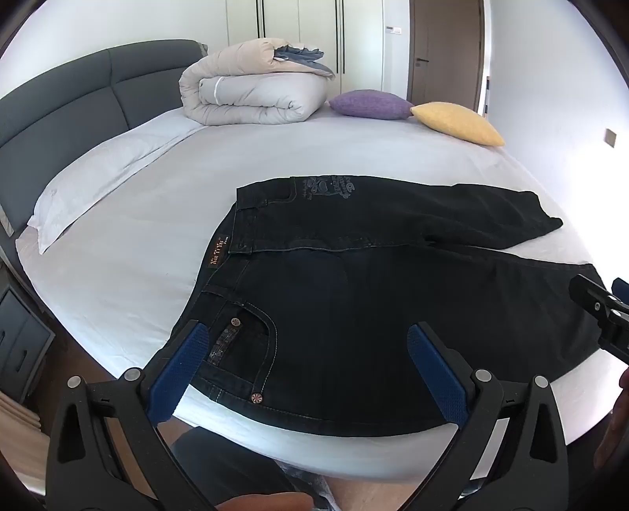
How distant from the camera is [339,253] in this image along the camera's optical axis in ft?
1.236

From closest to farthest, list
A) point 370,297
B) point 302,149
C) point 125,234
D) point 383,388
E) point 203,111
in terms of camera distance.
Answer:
point 383,388 → point 370,297 → point 125,234 → point 302,149 → point 203,111

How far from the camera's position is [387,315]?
0.973ft

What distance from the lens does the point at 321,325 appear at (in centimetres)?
29.2

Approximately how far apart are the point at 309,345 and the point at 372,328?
0.262 ft

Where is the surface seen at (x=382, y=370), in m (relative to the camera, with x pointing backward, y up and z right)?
(-0.245, -0.130, 0.082)

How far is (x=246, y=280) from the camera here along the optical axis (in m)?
0.346

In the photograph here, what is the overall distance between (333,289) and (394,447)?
22.3 cm

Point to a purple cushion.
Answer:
(370, 104)

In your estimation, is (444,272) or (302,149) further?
(302,149)

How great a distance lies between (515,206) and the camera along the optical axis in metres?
0.469

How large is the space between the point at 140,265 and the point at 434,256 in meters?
0.547

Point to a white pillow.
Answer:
(98, 177)

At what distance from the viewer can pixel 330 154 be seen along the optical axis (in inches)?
27.38

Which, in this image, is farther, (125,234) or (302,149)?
(302,149)

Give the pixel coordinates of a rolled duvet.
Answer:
(252,87)

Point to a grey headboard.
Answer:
[59,106]

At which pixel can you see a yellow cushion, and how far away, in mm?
(460, 122), 812 mm

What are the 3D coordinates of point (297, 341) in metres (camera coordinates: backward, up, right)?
(-0.277, -0.104, -0.014)

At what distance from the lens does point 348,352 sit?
264 millimetres

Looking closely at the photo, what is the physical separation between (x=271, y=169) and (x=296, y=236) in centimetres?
32.0

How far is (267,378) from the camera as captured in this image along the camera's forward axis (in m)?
0.244
